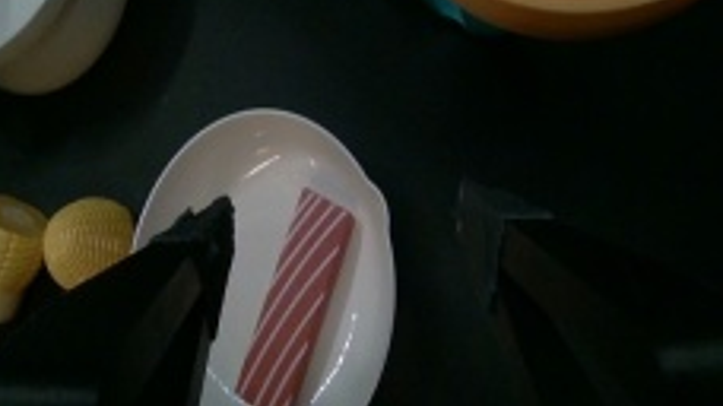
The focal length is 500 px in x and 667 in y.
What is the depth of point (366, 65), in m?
0.220
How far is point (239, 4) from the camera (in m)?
0.241
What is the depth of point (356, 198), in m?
0.199
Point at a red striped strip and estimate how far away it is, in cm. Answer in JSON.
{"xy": [302, 306], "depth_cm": 19.4}
